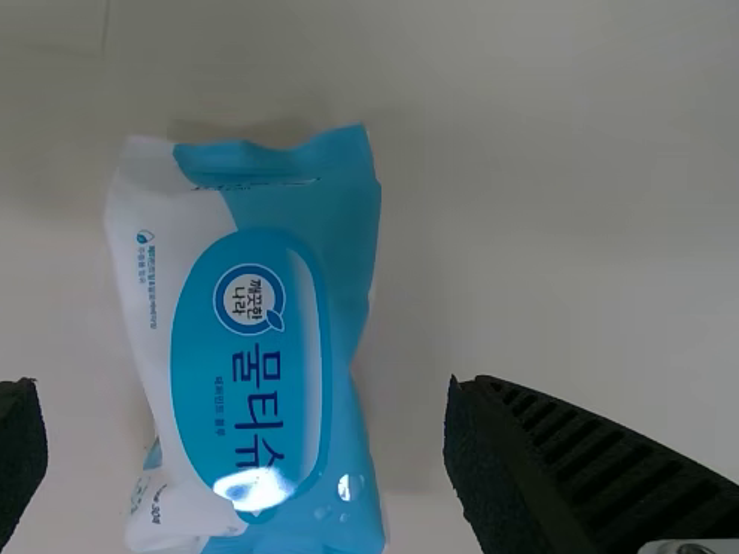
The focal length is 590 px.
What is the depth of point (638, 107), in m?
0.221
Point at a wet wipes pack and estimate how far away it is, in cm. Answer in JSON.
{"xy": [242, 239], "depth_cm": 16.4}
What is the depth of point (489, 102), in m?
0.218
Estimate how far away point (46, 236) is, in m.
0.218
